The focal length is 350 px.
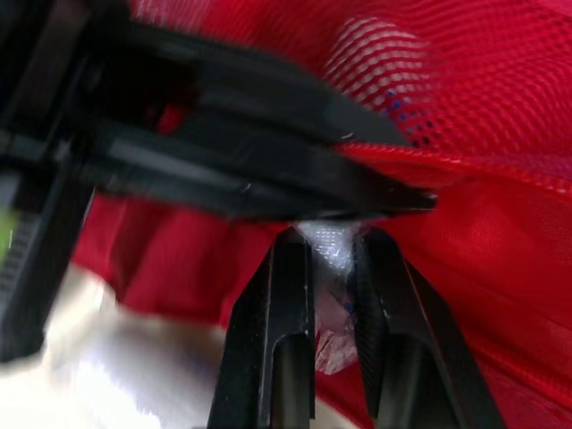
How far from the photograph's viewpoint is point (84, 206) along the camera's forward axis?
2.89 inches

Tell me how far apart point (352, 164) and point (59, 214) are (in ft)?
0.193

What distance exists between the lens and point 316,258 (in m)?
0.076

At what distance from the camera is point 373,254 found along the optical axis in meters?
0.071

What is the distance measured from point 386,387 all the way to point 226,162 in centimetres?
5.0

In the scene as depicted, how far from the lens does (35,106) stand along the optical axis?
0.205 ft

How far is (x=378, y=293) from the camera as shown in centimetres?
6.5

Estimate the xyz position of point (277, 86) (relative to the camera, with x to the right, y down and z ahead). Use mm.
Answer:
(-2, -24, 67)

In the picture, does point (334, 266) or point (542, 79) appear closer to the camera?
point (334, 266)

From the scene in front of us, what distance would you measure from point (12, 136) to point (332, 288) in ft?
0.225

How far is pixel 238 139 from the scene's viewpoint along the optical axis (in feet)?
0.213

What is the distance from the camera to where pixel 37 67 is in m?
0.061

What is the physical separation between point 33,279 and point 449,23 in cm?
13.1

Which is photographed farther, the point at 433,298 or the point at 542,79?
the point at 542,79

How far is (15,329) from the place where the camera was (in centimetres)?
7.0

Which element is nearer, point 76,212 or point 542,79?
point 76,212

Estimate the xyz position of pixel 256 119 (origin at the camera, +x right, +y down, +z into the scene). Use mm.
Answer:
(-6, -18, 66)
